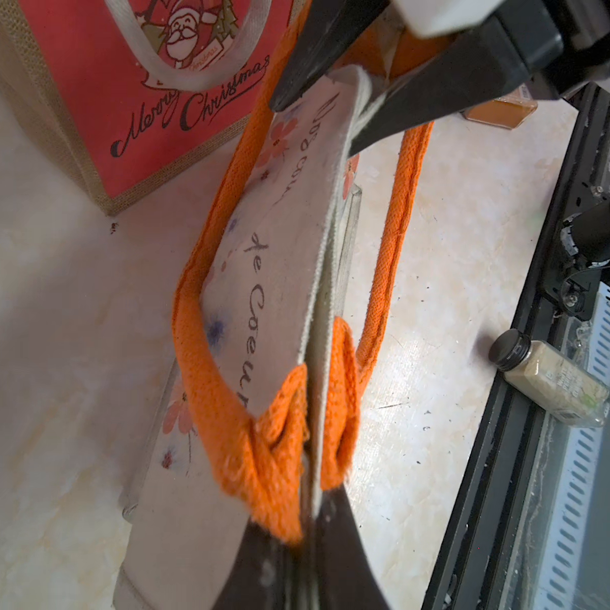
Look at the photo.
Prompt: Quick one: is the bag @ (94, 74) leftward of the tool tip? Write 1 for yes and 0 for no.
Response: 1

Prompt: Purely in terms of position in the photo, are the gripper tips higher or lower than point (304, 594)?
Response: higher

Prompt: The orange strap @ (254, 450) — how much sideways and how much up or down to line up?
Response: left: 0.009 m, up: 0.021 m

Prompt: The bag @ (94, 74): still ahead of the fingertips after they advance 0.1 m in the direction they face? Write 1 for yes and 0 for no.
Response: 1

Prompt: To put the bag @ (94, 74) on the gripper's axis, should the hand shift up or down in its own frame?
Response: up

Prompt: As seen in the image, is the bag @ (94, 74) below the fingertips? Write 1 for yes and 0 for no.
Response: 0

